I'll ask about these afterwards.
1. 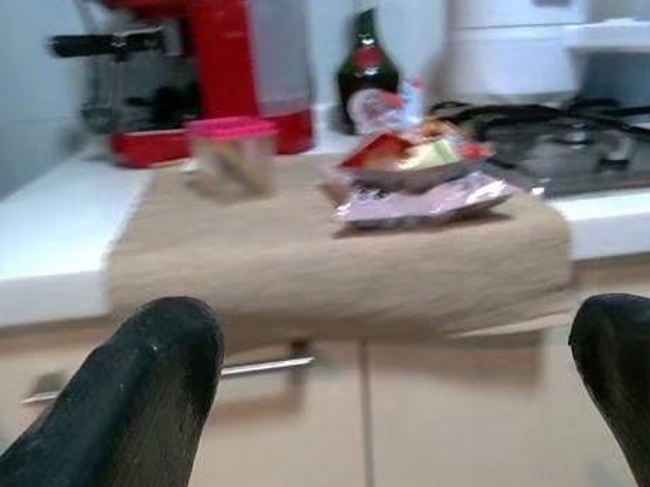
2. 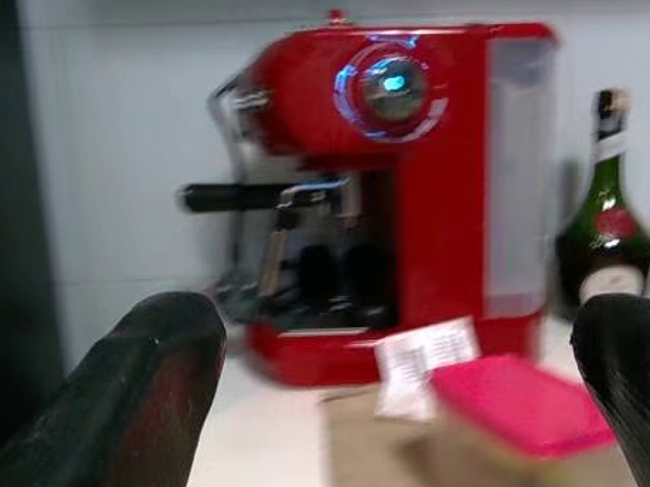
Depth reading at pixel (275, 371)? 18.2 in.
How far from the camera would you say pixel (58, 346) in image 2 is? 25.4 in.
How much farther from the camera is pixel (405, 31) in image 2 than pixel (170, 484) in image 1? 13.5 in.
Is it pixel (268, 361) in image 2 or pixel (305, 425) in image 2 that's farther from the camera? Pixel (268, 361) in image 2.
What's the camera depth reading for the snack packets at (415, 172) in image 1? 16.9 in.
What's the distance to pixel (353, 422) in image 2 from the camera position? 15.6 in.
